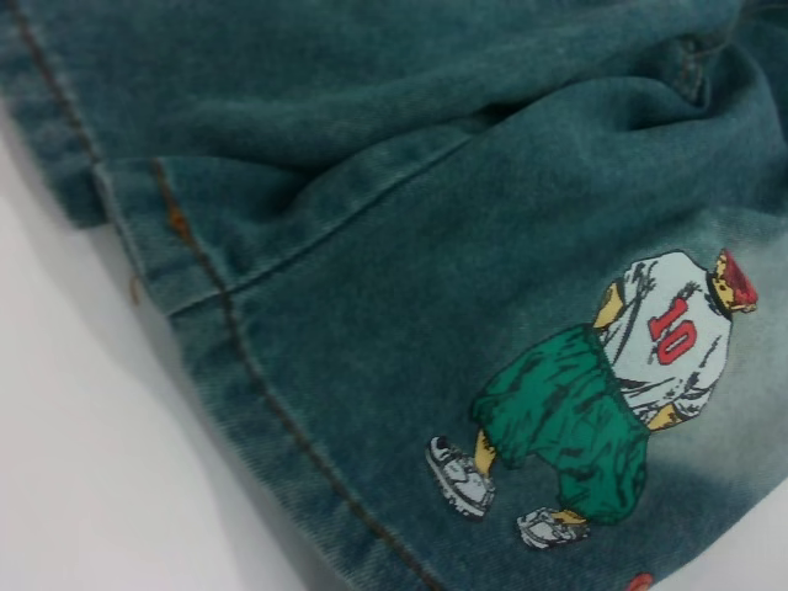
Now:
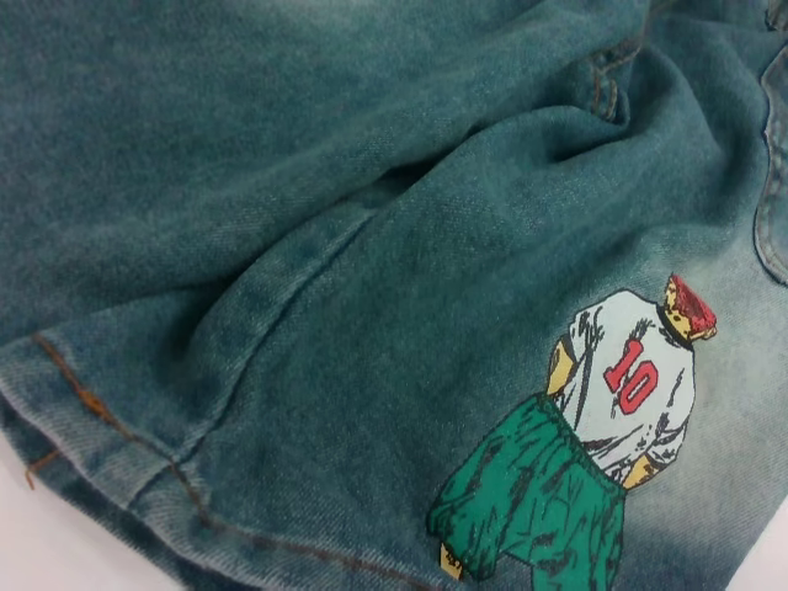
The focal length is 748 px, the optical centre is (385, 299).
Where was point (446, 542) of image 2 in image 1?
[485, 428]
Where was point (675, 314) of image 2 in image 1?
[721, 283]
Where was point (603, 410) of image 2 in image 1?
[642, 354]
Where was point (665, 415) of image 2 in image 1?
[696, 374]
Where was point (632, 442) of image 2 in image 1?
[662, 390]
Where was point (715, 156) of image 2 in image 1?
[781, 153]
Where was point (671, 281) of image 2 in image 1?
[723, 253]
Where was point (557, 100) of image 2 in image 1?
[646, 73]
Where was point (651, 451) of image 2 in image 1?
[678, 402]
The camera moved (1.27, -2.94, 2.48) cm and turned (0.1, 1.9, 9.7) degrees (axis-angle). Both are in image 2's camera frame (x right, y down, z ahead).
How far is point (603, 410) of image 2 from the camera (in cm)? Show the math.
Match in image 1: (642, 354)
Lens distortion: small
With the camera's turn undone = (642, 354) rotated by (-0.1, -1.9, -9.7) degrees = (620, 313)
Shift in y = 313 − 410 = -97 px
Pixels from centre = 313 − 299 = 14 px
Depth = (focal length × move down − pixels from centre × move ahead) / shift = (748 × (-2.94) − 14 × 2.48) / (-97) = (-2199.12 − 34.72) / (-97) = -2233.84 / (-97) = 23.0 cm
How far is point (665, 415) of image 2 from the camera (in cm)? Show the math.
Match in image 1: (696, 374)
Lens distortion: small
With the camera's turn undone = (696, 374) rotated by (-0.1, -1.9, -9.7) degrees = (676, 324)
Shift in y = 324 − 415 = -91 px
Pixels from centre = 324 − 299 = 25 px
Depth = (focal length × move down − pixels from centre × move ahead) / shift = (748 × (-2.94) − 25 × 2.48) / (-91) = (-2199.12 − 62) / (-91) = -2261.12 / (-91) = 24.8 cm
